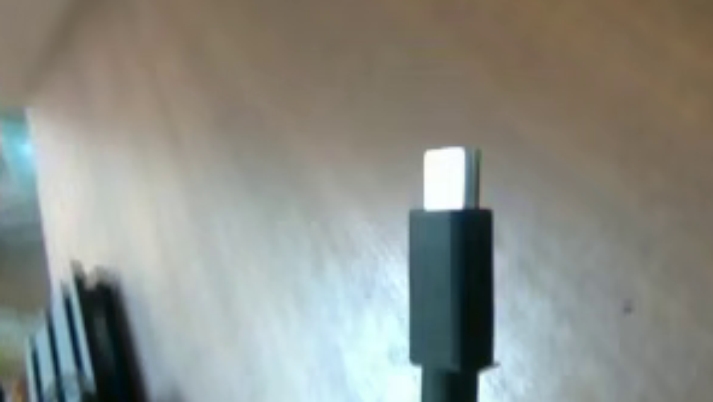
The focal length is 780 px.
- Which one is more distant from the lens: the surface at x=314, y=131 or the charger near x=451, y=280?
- The surface at x=314, y=131.
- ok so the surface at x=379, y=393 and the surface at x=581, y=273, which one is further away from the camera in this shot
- The surface at x=379, y=393.
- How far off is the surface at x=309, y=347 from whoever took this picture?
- 28.6 cm.
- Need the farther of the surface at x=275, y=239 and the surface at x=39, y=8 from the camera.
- The surface at x=39, y=8.
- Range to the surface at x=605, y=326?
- 19.2 cm.
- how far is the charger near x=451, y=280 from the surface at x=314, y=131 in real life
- 24.5 cm.
